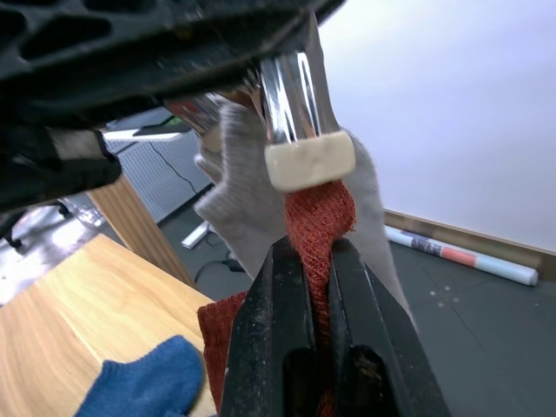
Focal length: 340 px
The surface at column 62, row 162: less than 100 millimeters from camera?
Yes.
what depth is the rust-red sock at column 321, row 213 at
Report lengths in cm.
7.9 centimeters.
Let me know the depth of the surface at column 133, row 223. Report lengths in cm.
46.3 centimeters.
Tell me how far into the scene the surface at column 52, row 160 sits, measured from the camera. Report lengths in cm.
8.0 centimeters.
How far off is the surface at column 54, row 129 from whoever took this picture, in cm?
7.9 centimeters.
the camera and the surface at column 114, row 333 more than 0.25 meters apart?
Yes.
